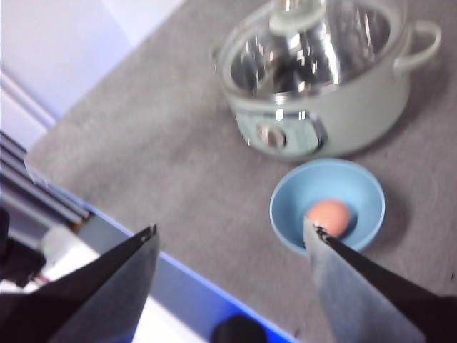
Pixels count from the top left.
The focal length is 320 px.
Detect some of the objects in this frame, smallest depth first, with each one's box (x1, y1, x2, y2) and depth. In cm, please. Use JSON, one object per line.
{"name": "brown egg", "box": [306, 199, 350, 237], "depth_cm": 35.7}
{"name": "blue bowl", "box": [270, 159, 385, 255], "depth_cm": 38.2}
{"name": "electric cooking pot", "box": [214, 0, 441, 161], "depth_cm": 51.9}

